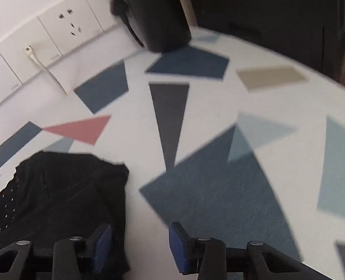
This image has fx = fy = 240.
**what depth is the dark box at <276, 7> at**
277 mm.

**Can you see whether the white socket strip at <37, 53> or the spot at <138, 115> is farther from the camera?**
The white socket strip at <37, 53>.

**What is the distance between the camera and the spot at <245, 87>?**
276 mm.

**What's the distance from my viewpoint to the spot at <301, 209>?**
163 mm.

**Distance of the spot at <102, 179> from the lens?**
216 mm.

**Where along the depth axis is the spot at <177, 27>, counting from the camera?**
366 mm.

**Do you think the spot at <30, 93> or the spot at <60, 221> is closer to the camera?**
The spot at <60, 221>.

